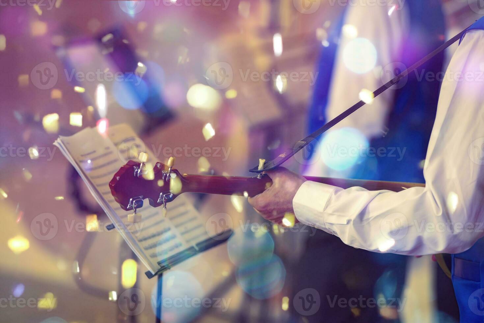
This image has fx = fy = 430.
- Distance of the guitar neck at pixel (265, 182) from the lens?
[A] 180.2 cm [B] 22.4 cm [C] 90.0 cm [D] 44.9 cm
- C
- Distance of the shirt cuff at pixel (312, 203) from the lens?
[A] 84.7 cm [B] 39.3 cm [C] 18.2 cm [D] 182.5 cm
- A
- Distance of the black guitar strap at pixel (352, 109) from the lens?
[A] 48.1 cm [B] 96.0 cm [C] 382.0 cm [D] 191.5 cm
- B
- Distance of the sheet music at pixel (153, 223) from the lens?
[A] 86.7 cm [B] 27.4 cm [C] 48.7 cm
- A
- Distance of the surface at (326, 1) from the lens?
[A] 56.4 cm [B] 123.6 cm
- B
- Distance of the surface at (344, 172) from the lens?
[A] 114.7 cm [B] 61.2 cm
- A
